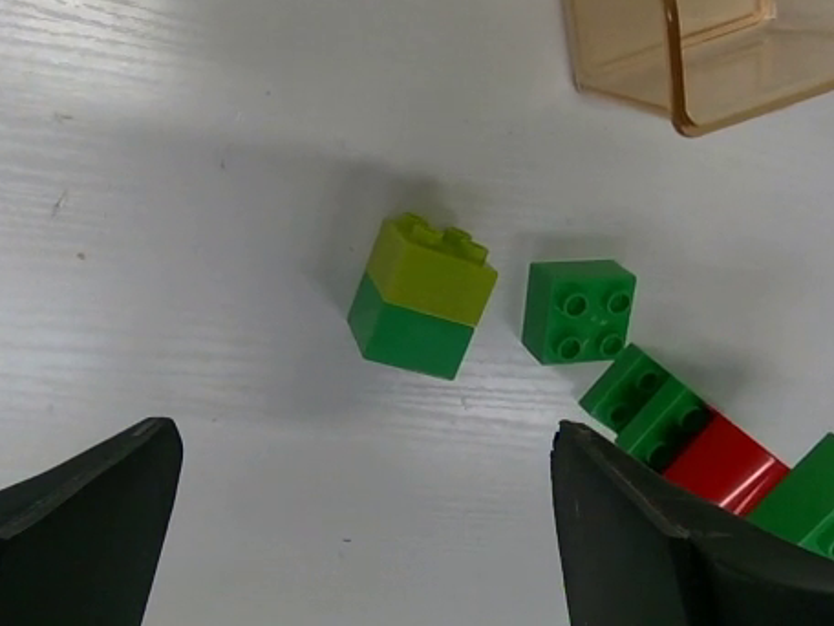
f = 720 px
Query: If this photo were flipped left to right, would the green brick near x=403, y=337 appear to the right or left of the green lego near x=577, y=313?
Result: Right.
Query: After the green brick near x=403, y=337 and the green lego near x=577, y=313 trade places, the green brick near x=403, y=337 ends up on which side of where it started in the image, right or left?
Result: Right.
